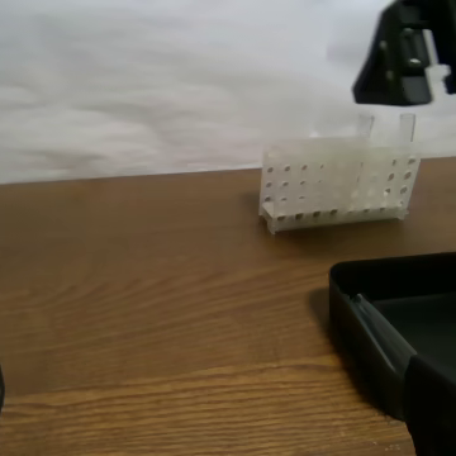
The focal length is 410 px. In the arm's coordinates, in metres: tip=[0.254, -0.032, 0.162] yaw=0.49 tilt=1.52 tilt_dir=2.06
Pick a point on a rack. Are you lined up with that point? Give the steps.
Rack: pixel (341, 188)
Going straight down, the gripper lands: below the image
Offset right in the image ≈ 0.138 m
Offset up in the image ≈ 0.375 m
Image right, in the arm's axes = (cos(yaw), sin(yaw)) = (cos(0.49), sin(0.49)) = (0.882, 0.471)
Image up, in the arm's axes = (-sin(yaw), cos(yaw)) = (-0.471, 0.882)
Move = offset right · image right + offset up · image up = 0.138 · (0.882, 0.471) + 0.375 · (-0.471, 0.882) = (-0.055, 0.396) m
Target = tip + move = (0.254, -0.032) + (-0.055, 0.396) = (0.199, 0.364) m
Length of the move = √((-0.055)² + 0.396²) = 0.400 m
Lined up (within 0.02 m)? 0.400 ≥ 0.02, so no
